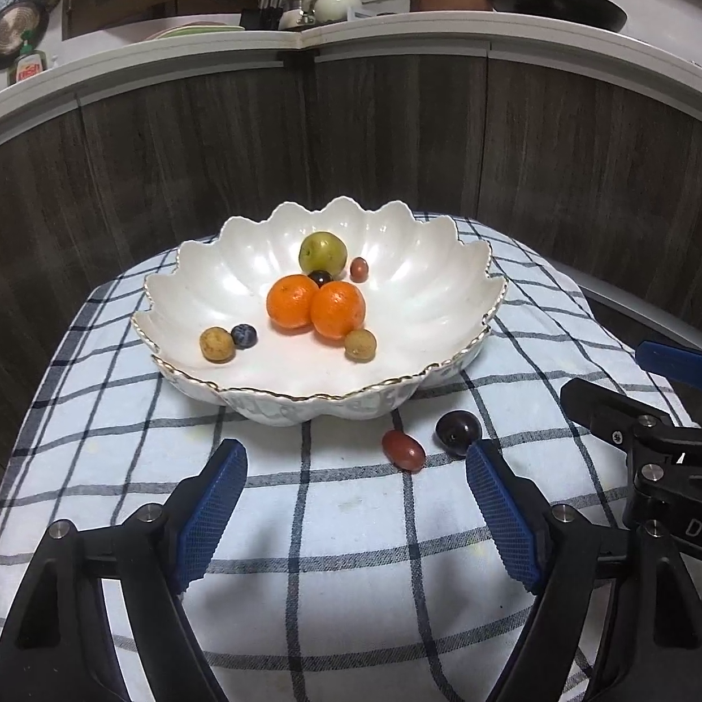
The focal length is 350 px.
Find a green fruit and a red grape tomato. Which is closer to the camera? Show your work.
Green fruit: pixel (321, 251), depth ≈ 31.6 cm
Red grape tomato: pixel (402, 450), depth ≈ 19.1 cm
Depths: 19.1 < 31.6
Answer: red grape tomato
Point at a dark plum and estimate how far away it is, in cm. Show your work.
Position in the image: (458, 430)
Opposite edges: (443, 447), (473, 414)
Size in pixels = sqrt((473 - 443)^2 + (447 - 414)^2) = 45 px
Real size ≈ 2.6 cm
Depth = focal length * real size / size in pixels = 350 * 2.6 / 45 = 20.2 cm
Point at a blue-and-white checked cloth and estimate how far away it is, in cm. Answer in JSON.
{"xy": [360, 532], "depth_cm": 16.7}
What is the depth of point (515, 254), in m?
0.390
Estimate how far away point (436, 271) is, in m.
0.312
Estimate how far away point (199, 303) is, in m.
0.295
